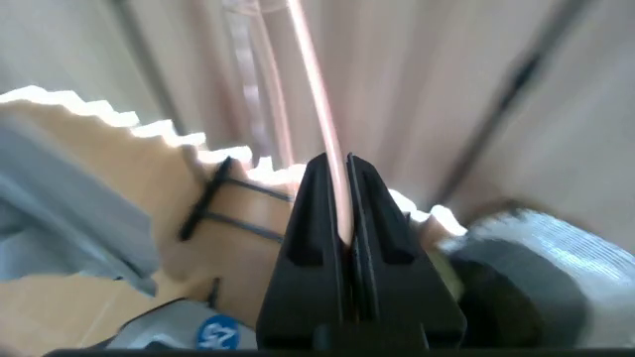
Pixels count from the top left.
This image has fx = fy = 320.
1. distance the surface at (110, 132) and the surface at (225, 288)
81.4 cm
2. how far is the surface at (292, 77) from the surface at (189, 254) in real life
67.2 cm
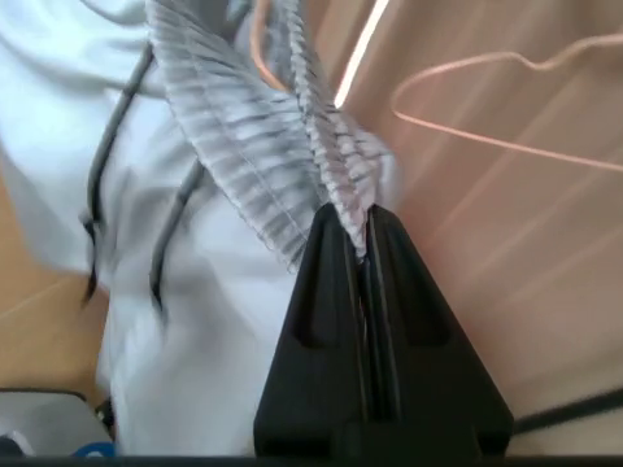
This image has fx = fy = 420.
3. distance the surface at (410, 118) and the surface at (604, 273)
40.1 cm
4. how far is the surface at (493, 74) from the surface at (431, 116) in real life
11.9 cm
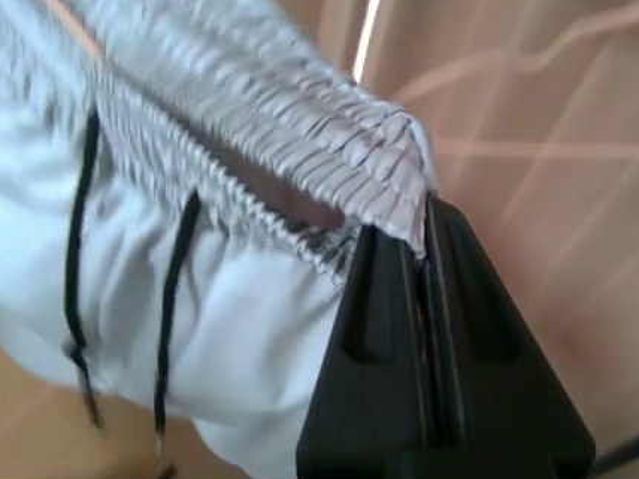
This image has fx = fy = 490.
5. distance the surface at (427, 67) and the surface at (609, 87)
22.6 cm
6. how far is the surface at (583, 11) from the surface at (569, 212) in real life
29.4 cm
